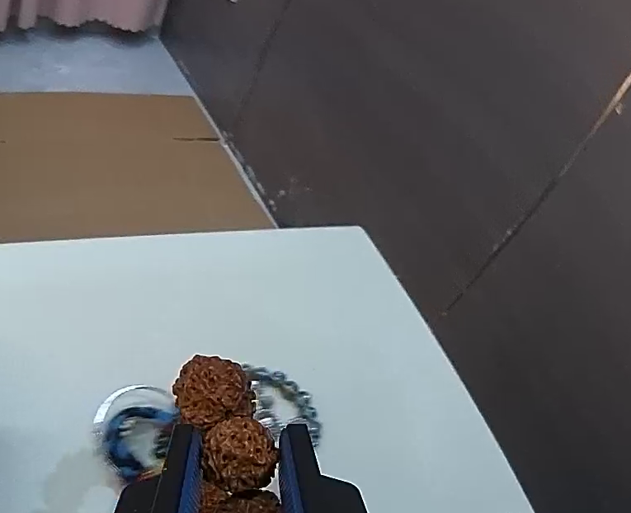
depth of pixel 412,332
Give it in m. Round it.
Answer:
0.37
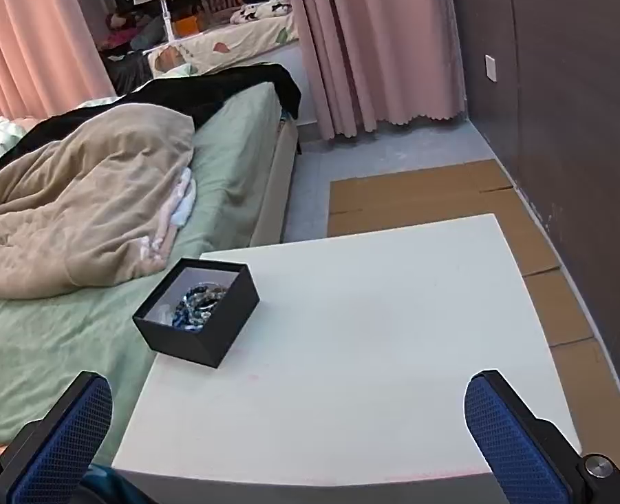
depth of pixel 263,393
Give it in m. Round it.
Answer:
0.41
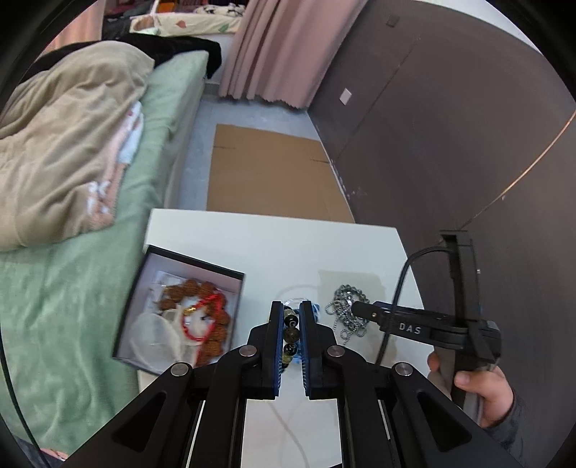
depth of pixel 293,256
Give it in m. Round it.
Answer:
0.31
